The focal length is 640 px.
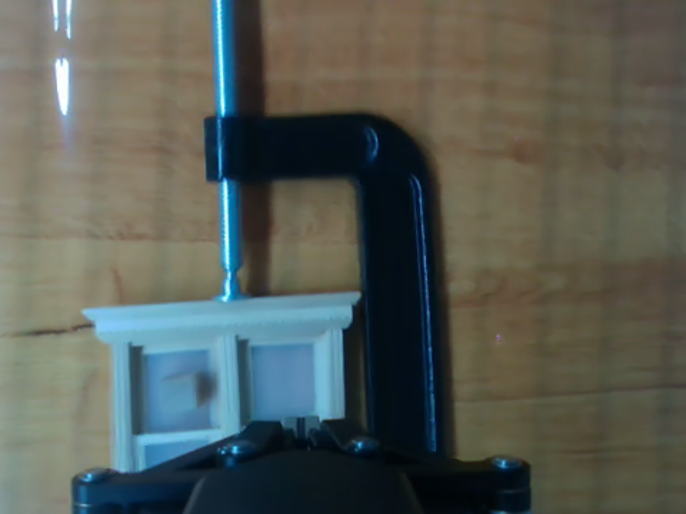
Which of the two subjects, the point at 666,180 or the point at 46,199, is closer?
the point at 46,199

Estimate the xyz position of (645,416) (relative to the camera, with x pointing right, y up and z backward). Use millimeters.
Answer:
(190, -100, -418)

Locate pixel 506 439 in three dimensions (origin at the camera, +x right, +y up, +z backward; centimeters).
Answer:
(10.2, -11.4, -41.0)

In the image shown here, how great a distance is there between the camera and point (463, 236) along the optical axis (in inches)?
16.07

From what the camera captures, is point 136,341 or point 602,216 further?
point 602,216

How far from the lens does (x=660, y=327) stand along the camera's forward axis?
41.9 centimetres

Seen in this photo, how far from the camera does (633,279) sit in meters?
0.418

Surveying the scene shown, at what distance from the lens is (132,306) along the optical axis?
1.225 feet

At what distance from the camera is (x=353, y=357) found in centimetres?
40.2

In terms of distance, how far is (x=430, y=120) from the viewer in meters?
0.406

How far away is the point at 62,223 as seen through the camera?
38.8 centimetres

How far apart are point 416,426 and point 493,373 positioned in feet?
0.195

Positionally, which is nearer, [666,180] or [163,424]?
[163,424]

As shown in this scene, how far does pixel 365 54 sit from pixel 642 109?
17.9cm

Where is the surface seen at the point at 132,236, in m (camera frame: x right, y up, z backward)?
(-0.130, 0.013, -0.392)

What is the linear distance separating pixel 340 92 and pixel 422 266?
0.120 m

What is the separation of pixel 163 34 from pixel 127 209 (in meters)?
0.110

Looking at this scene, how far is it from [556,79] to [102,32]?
11.19 inches

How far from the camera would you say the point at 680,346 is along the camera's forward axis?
42.0 cm

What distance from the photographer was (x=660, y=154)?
0.419 metres

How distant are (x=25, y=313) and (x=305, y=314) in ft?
0.562
